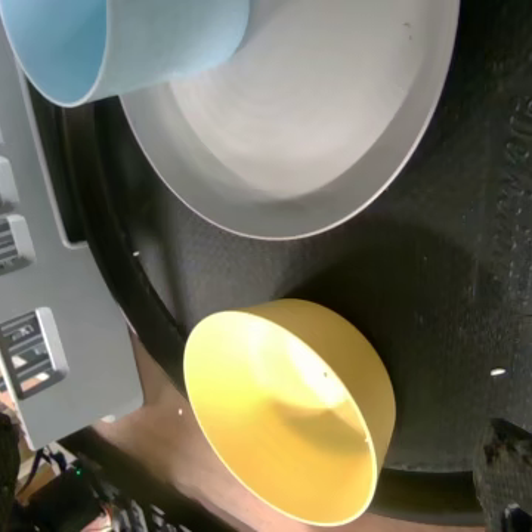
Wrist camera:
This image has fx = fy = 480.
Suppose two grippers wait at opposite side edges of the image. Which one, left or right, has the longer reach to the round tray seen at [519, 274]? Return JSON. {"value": "left"}
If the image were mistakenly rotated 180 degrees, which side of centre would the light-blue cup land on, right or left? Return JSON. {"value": "right"}
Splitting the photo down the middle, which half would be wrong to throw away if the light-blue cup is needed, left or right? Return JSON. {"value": "left"}
